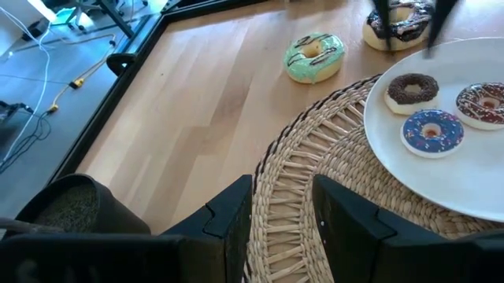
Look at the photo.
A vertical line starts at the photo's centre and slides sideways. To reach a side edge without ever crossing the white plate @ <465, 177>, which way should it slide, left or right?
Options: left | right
left
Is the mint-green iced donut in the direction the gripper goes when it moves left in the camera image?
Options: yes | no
no
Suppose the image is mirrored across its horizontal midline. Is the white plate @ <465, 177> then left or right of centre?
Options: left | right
right
